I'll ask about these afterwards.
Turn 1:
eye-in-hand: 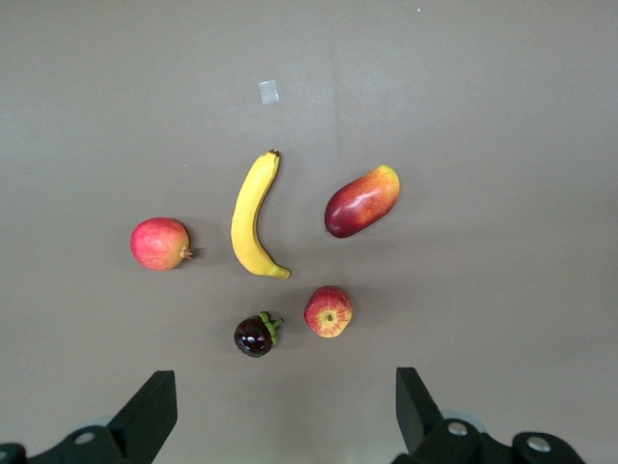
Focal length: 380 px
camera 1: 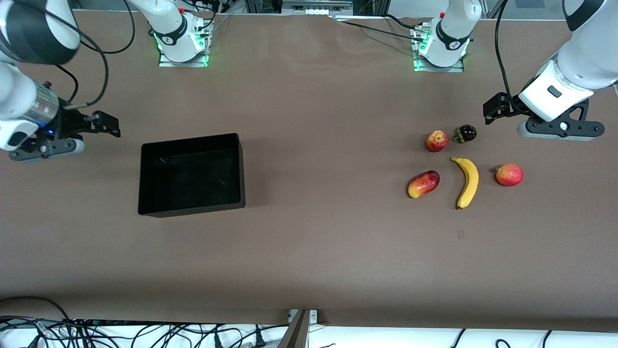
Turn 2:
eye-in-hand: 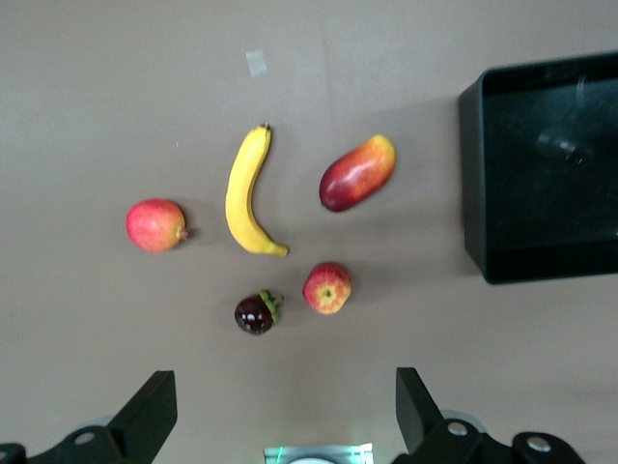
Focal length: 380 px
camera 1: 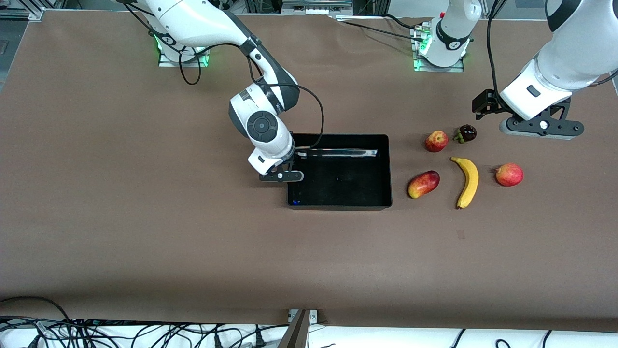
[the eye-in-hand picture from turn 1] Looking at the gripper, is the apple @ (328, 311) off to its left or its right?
right
